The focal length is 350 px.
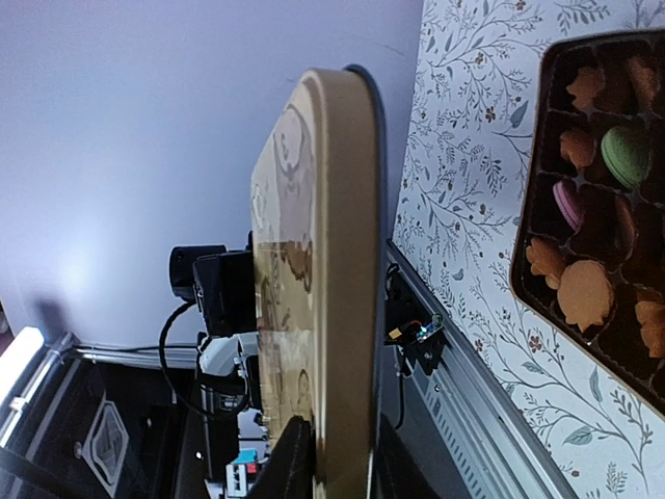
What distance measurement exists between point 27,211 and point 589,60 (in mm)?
894

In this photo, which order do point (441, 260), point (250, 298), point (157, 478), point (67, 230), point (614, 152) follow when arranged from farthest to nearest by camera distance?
point (157, 478) > point (67, 230) > point (441, 260) > point (250, 298) > point (614, 152)

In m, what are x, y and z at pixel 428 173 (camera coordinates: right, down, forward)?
(0.137, -0.107, 0.494)

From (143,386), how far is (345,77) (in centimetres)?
99.3

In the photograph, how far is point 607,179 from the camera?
6.24 inches

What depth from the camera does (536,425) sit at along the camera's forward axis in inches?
9.88

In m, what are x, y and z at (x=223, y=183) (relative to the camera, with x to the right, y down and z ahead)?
(-0.200, -0.116, 0.616)

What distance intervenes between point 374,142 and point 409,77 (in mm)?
620

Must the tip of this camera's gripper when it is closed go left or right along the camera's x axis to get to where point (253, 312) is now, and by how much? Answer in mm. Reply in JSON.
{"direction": "left", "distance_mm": 71}

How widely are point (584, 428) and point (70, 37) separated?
2.913ft

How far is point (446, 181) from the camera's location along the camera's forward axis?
17.54 inches

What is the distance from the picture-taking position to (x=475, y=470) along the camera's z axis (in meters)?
0.327

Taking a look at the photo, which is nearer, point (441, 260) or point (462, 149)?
point (462, 149)

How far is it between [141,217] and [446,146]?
55.0 centimetres

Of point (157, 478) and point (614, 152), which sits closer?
point (614, 152)

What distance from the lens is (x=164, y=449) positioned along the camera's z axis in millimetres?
3886

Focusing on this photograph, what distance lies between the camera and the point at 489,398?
32.8 centimetres

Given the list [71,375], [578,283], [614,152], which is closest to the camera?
[614,152]

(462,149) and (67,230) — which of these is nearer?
(462,149)

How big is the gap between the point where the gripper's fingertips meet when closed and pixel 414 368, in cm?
46.8

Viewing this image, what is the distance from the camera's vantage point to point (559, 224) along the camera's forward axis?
0.652ft

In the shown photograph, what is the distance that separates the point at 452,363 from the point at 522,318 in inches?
5.90

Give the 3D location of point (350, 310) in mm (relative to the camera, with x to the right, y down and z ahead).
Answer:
(3, 12, 69)

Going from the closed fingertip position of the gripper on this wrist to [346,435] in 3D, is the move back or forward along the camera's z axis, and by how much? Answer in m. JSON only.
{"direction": "back", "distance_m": 0.021}

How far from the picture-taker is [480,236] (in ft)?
1.199

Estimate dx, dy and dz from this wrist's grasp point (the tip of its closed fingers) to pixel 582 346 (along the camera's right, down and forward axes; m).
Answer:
(0.141, 0.005, 0.070)

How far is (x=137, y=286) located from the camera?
2.172 feet
